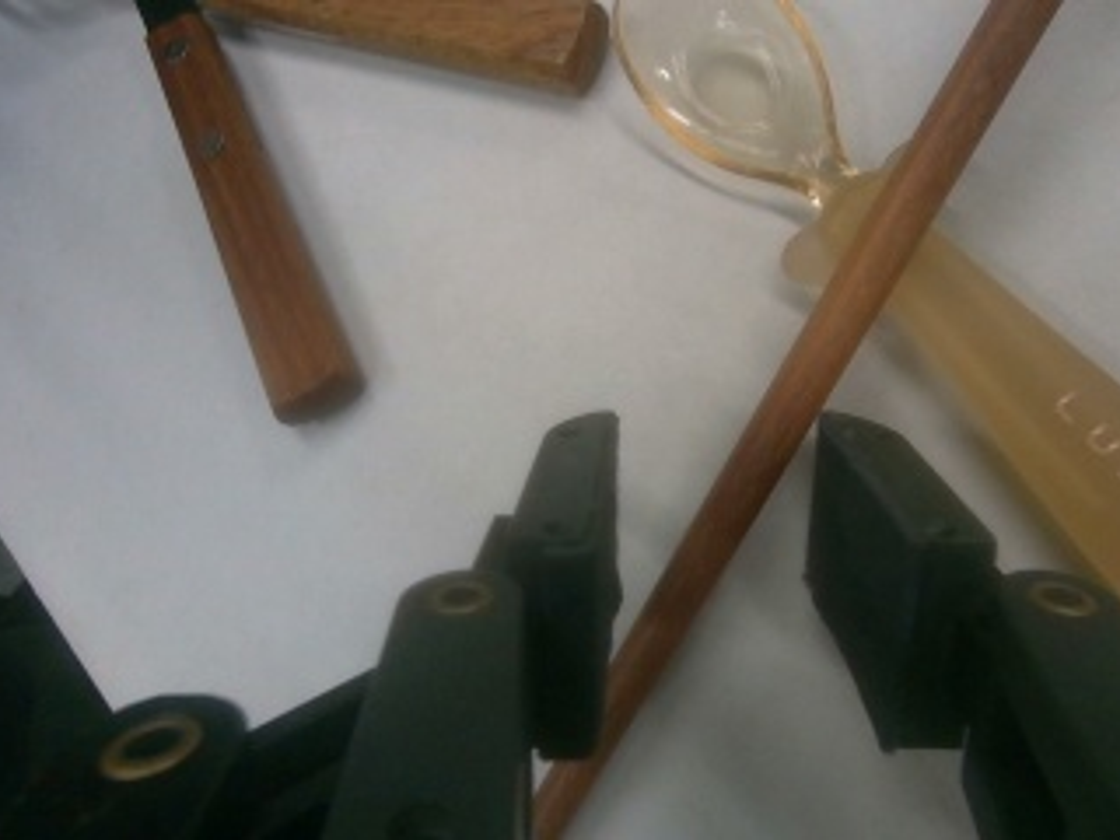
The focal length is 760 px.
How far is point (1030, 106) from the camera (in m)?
0.12
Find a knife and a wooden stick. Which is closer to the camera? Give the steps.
Knife: pixel (295, 334), depth ≈ 13.5 cm
Wooden stick: pixel (887, 218), depth ≈ 9.9 cm
Depths: 9.9 < 13.5
Answer: wooden stick
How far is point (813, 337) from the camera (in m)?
0.09
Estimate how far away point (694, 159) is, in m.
0.13
